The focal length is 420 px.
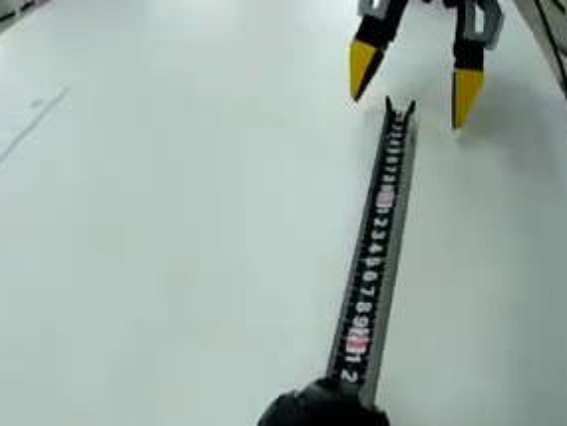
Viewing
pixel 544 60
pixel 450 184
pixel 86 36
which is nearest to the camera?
pixel 450 184

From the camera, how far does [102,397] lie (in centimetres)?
20.4

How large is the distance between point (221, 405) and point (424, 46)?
1.474 feet

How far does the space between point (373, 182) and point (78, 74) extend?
0.457 m

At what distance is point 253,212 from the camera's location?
0.945ft

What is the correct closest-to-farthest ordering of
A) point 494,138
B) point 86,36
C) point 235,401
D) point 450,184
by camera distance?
point 235,401 → point 450,184 → point 494,138 → point 86,36

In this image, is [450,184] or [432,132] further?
[432,132]

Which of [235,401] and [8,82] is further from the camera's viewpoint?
[8,82]

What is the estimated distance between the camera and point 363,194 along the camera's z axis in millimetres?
290

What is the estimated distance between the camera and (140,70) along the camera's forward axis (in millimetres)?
485

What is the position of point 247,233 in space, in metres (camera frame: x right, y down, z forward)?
(-0.023, 0.013, 0.275)

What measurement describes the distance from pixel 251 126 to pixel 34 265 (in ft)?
0.689

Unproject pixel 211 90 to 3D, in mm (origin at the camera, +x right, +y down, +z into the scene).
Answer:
(-74, -127, 419)

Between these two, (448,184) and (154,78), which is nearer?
(448,184)

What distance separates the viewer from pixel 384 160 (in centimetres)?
29.8

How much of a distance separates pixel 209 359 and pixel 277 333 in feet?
0.131

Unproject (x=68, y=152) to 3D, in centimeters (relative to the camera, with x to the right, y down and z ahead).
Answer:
(-21.3, -6.8, 38.0)

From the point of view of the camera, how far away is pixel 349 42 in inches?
18.77

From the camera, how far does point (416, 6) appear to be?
575 millimetres

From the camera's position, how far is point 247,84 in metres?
0.418

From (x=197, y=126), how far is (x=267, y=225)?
14.5 centimetres

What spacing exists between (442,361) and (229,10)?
23.30 inches

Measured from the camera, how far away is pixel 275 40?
49.5cm
